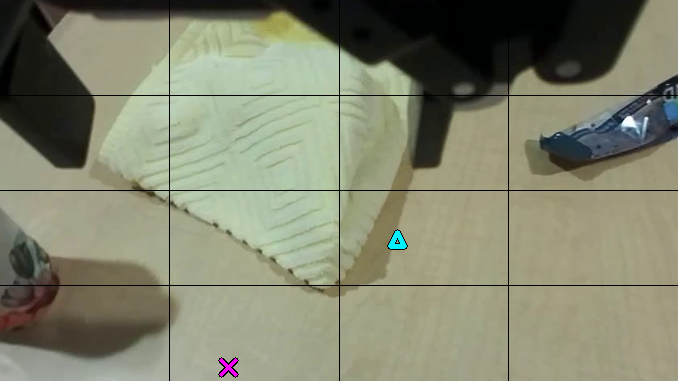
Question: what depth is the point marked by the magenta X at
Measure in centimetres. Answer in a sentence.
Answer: The depth at the point marked by the magenta X is 36.9 cm.

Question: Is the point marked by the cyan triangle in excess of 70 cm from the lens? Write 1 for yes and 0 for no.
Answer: 0

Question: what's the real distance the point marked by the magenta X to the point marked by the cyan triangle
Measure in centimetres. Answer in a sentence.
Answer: The estimated distance from the point marked by the cyan triangle to the point marked by the magenta X is 14.1 cm.

